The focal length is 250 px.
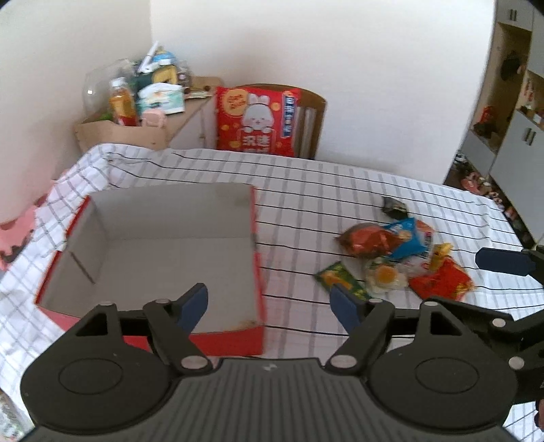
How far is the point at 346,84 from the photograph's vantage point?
972 millimetres

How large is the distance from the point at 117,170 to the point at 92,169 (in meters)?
0.069

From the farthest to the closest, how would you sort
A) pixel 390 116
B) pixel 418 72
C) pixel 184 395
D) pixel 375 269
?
pixel 390 116, pixel 418 72, pixel 375 269, pixel 184 395

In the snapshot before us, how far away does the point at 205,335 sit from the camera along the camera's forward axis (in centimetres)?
21.1

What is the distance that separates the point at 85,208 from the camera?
320 millimetres

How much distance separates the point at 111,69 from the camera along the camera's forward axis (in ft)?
1.866

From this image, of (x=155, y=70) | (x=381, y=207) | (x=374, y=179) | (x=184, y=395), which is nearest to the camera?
(x=184, y=395)

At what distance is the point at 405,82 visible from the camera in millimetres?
903

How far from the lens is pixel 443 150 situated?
1.110 meters

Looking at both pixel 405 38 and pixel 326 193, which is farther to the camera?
pixel 405 38

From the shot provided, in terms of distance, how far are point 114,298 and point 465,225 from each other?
2.376ft

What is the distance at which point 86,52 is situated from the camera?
510 mm

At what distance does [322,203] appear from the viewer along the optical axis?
49.7 cm

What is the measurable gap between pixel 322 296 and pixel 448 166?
4.386 feet

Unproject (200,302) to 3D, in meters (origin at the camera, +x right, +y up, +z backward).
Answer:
(-0.036, -0.039, -0.125)

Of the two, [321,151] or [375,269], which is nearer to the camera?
[375,269]

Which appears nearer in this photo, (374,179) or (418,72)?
(374,179)

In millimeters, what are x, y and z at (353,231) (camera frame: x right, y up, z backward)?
(134, -6, -389)

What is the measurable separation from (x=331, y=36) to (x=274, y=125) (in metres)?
0.477

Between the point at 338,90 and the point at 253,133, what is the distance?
1.431 feet

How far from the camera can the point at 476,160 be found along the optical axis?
2.079 m

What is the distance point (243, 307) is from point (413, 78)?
1.186 meters

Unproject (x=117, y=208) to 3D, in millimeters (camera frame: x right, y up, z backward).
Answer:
(-246, 29, -359)
